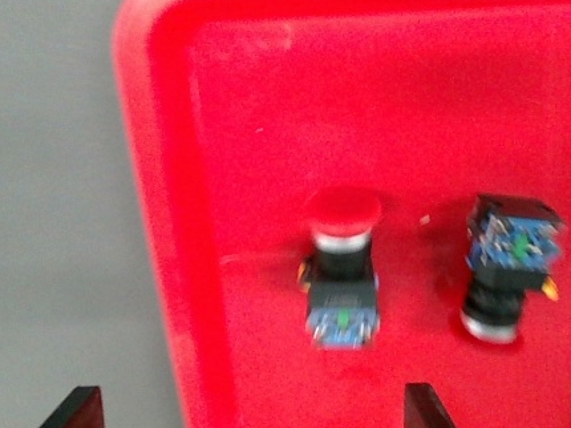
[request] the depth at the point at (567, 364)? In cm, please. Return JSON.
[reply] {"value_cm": 29.6}
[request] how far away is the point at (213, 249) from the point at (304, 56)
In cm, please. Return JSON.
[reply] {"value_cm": 11.1}
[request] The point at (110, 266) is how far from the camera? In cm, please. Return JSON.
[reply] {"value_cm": 28.9}
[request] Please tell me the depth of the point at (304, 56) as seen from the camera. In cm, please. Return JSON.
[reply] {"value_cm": 23.3}
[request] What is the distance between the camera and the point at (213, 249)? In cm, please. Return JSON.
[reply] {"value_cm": 27.7}
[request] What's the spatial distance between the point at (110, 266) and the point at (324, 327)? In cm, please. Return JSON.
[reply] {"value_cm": 12.4}
